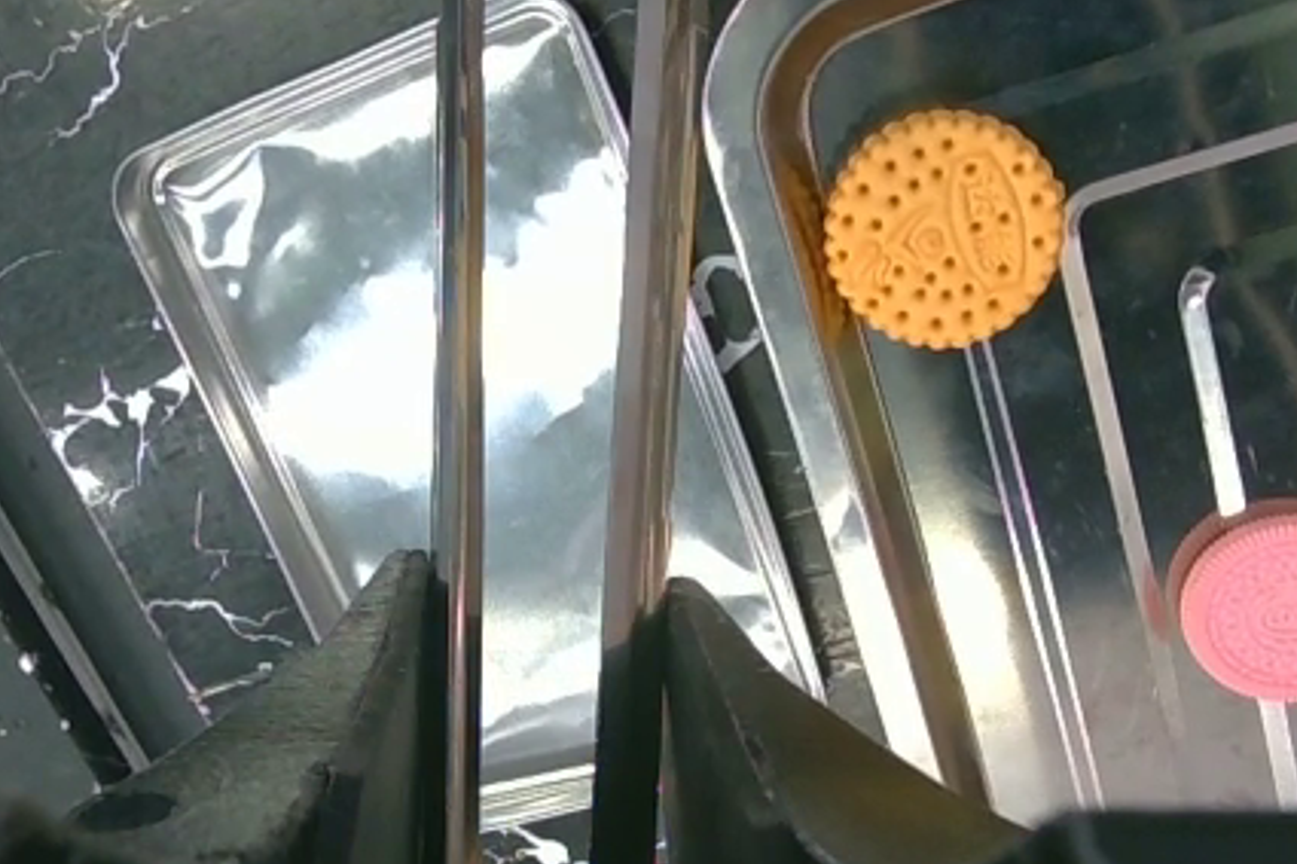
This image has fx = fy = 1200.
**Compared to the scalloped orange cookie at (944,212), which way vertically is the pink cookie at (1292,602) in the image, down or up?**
down

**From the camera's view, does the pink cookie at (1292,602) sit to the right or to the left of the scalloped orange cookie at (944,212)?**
right

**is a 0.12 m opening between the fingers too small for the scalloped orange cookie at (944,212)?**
No.

